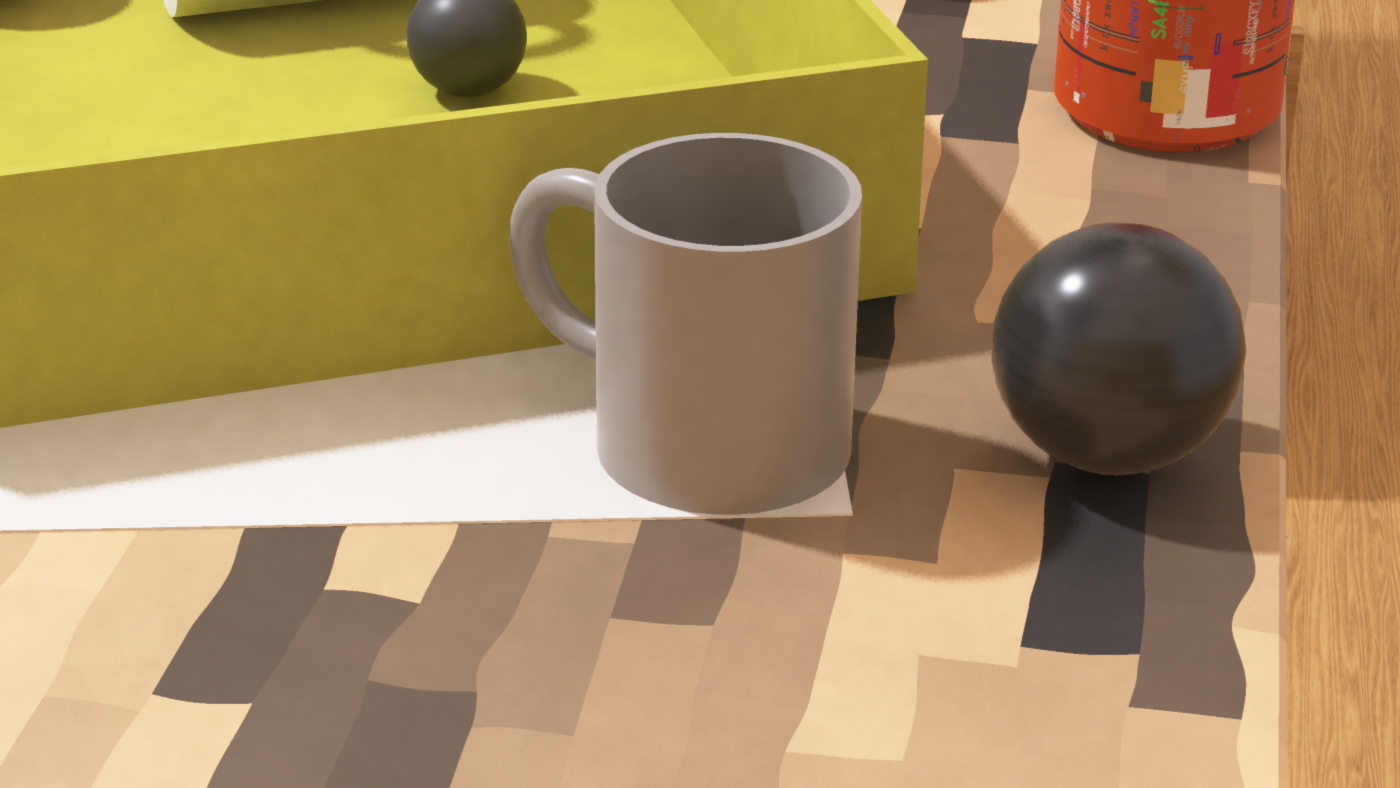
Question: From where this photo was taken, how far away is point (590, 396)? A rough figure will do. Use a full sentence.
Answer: Looking through the camera, point (590, 396) is about 82 centimetres away.

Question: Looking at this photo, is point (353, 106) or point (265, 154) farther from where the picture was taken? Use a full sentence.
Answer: As for point (353, 106) and point (265, 154), the farther away is point (353, 106).

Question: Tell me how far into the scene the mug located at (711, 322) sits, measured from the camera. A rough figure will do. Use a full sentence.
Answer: The distance between the lens and the mug located at (711, 322) is 74 centimetres.

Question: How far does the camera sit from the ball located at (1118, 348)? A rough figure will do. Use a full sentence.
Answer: The depth of the ball located at (1118, 348) is 75 centimetres.

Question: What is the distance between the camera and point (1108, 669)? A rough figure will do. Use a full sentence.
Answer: The depth of point (1108, 669) is 71 centimetres.

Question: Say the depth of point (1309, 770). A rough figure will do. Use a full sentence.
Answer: The distance from the camera to point (1309, 770) is 190 centimetres.

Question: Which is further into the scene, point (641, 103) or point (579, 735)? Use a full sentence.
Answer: Comparing point (579, 735) and point (641, 103), the more distant object is point (641, 103).

